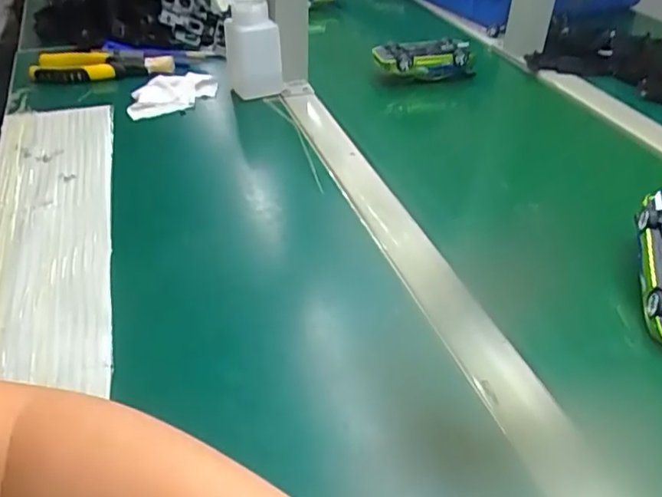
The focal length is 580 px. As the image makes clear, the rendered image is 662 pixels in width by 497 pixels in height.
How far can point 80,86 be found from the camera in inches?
28.32

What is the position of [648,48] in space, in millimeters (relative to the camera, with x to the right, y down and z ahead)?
(394, -247, 715)

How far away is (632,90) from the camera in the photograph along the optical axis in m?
0.727

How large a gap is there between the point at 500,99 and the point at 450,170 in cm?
18.4

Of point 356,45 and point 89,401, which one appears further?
point 356,45

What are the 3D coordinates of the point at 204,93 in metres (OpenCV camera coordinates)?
(-0.151, -0.184, 0.687)

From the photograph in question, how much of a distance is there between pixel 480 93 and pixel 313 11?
295 mm

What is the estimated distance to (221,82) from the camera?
731 millimetres

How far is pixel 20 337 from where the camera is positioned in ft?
1.312

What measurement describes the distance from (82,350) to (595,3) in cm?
93.0

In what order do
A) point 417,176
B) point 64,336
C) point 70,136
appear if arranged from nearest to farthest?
point 64,336, point 70,136, point 417,176

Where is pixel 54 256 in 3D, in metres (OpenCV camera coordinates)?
(-0.219, 0.006, 0.458)

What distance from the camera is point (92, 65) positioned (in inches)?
27.99

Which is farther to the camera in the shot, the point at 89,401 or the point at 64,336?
the point at 64,336

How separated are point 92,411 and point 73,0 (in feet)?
2.542

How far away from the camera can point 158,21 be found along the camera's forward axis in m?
0.814

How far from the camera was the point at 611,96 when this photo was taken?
0.741m

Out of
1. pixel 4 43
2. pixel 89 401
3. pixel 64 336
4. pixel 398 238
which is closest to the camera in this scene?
pixel 89 401

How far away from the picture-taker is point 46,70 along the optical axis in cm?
72.6

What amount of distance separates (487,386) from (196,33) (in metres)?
0.654

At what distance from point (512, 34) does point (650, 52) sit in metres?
0.177

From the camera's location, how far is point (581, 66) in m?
0.758

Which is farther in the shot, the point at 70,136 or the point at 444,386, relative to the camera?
the point at 70,136
